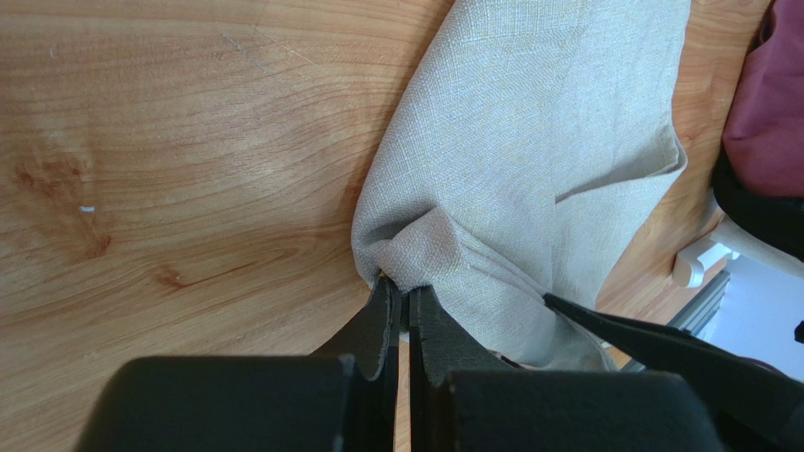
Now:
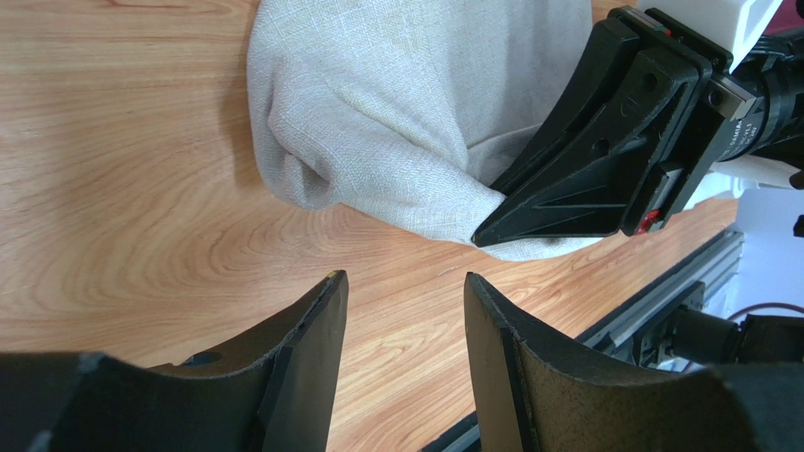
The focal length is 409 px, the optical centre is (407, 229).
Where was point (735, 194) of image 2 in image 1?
[731, 256]
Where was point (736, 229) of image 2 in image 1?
[726, 270]
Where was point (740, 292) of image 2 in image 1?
[718, 326]
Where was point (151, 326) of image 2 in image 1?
out of view
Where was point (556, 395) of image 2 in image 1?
on the gripper
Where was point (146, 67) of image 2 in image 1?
[209, 335]
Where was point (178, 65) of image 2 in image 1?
[241, 321]
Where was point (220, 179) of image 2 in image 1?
hidden
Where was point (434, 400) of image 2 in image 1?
out of view
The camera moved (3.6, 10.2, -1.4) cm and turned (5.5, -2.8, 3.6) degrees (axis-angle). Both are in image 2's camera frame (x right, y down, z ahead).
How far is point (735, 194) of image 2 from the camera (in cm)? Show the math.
Same point in image 1: (731, 256)
Lens distortion: small
With the camera's turn undone = (731, 256) rotated by (-5.5, 2.8, -3.6) degrees = (770, 276)
Shift in y = 276 - 194 = 82 px
Pixels from centre = 276 - 229 = 47 px
Depth = (focal length × move down - pixels from centre × move ahead) / shift = (409 × 10.2 - 47 × (-1.4)) / 82 = (4171.8 - (-65.8)) / 82 = 4237.6 / 82 = 51.7 cm
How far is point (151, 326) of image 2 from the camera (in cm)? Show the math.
Same point in image 1: out of view, so can't triangulate
Depth ≈ 15.2 cm
